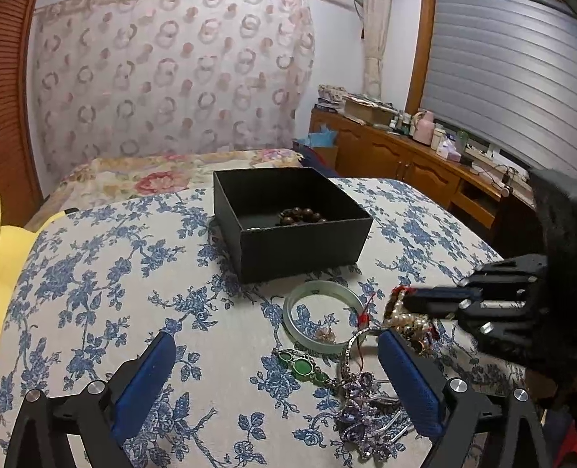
Which is nearer in depth, pixel column 111, row 372 or pixel column 143, row 454? Answer: Pixel column 143, row 454
Is pixel column 340, row 85 more remote from the camera than pixel column 84, row 106? Answer: Yes
How far is pixel column 320, row 306 away from pixel column 111, row 372? Answer: 175 mm
From where the camera stands, is pixel column 320, row 306 or pixel column 191, row 363 closer? Answer: Pixel column 191, row 363
In this picture, how far from the camera is pixel column 394, row 71? Answer: 1747 mm
